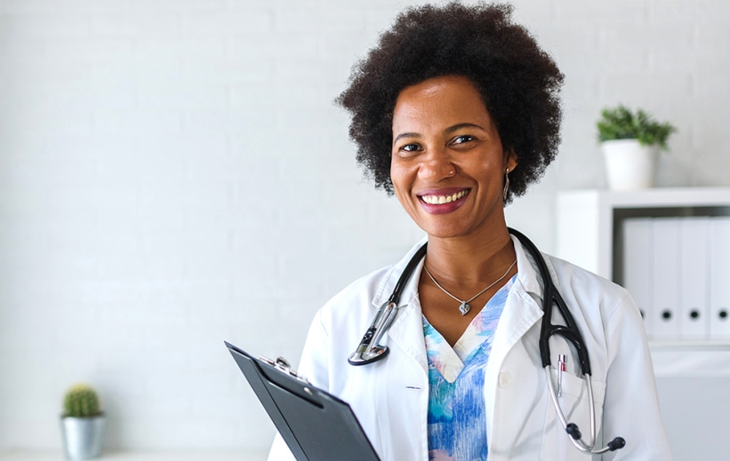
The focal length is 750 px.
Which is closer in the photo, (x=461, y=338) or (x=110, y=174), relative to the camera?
(x=461, y=338)

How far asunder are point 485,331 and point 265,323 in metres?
1.41

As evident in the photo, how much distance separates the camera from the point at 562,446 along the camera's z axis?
118 cm

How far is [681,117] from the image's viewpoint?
2477mm

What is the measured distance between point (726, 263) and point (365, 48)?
51.7 inches

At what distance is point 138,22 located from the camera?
8.44 feet

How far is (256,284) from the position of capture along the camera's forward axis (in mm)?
2572

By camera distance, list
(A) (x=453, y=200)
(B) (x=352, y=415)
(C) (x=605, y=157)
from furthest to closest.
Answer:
(C) (x=605, y=157), (A) (x=453, y=200), (B) (x=352, y=415)

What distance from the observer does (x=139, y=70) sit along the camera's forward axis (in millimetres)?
2574

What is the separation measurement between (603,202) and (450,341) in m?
1.04

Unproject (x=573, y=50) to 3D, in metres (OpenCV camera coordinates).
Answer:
(0.69, -0.60, 2.49)

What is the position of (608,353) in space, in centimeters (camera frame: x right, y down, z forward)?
(40, 20, 123)

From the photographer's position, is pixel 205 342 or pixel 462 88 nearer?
pixel 462 88

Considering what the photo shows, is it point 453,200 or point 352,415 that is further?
point 453,200

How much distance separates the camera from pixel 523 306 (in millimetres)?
1276

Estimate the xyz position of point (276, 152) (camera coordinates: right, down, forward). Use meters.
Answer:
(-0.30, -0.27, 2.55)

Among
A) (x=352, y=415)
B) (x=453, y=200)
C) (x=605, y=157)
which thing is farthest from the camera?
(x=605, y=157)

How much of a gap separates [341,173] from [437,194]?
1.31m

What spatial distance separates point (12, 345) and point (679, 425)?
2.19m

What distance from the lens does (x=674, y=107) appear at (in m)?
2.48

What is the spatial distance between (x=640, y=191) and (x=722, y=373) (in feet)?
1.84

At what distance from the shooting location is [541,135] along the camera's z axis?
1418 mm

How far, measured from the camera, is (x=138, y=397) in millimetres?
2602
